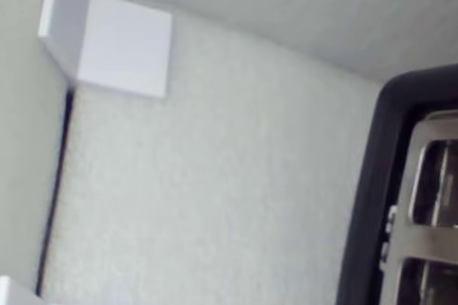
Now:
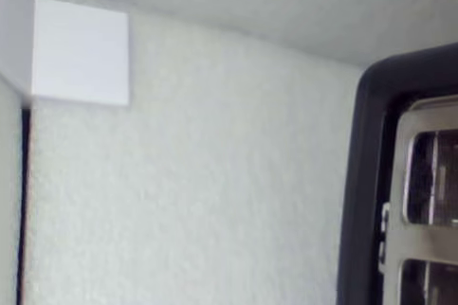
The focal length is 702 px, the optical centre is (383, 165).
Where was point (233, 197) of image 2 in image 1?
[253, 192]
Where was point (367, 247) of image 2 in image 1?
[371, 244]
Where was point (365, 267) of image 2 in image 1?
[368, 262]
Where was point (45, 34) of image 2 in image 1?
[97, 26]
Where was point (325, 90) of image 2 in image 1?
[347, 102]
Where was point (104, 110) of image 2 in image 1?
[142, 99]
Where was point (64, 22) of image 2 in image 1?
[115, 16]
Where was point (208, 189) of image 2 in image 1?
[230, 183]
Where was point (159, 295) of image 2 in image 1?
[175, 274]
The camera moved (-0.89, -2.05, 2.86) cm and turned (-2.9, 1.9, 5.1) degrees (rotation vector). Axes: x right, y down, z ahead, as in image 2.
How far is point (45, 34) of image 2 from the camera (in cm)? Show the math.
Same point in image 1: (97, 26)
Lens distortion: too large to triangulate
Estimated depth ≈ 49.9 cm
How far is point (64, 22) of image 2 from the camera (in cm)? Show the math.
Same point in image 1: (115, 16)
Lens distortion: too large to triangulate
Estimated depth ≈ 51.0 cm
